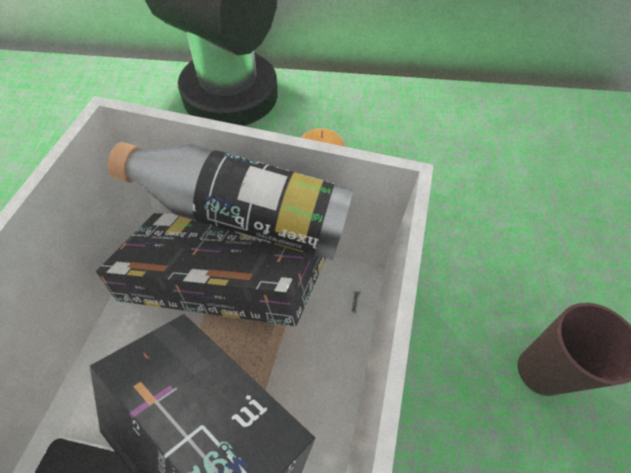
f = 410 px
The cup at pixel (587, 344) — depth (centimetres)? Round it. 38 cm
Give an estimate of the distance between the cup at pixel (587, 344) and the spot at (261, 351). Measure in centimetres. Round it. 30 cm
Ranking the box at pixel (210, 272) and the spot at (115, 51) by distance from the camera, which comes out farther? The spot at (115, 51)
